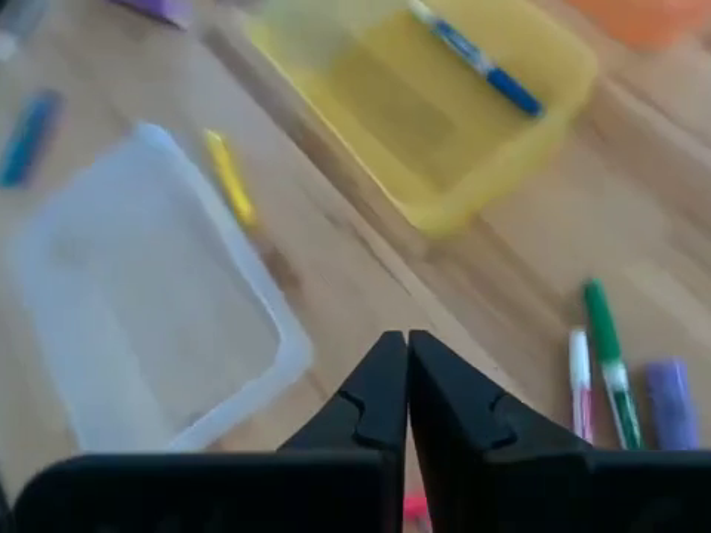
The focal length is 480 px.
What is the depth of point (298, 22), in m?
0.379
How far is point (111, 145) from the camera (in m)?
0.398
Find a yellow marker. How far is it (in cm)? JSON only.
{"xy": [228, 175], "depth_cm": 35.0}
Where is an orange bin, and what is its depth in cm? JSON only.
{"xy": [649, 28], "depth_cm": 29.8}
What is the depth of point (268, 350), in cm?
31.0
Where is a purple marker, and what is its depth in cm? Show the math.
Position in the image: (667, 372)
Opposite edges: (653, 409), (692, 402)
Apparent span = sqrt((692 - 653)^2 + (409 - 402)^2) = 40 px
Real span ≈ 1.9 cm
Distance = focal length * real span / apparent span = 480 * 1.9 / 40 = 22.8 cm
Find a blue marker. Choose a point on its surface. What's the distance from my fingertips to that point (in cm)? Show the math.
Where the fingertips would meet: pixel (408, 350), depth ≈ 10.9 cm
Blue marker: pixel (37, 119), depth ≈ 42.2 cm
Forward = object depth - fingertip depth = 42.2 - 10.9 = 31.3 cm
Right of the fingertips ≈ -29.8 cm
Down from the fingertips ≈ -15.1 cm
Total distance = sqrt(forward^2 + right^2 + down^2) = sqrt(31.3^2 + (-29.8)^2 + (-15.1)^2) = 45.8 cm
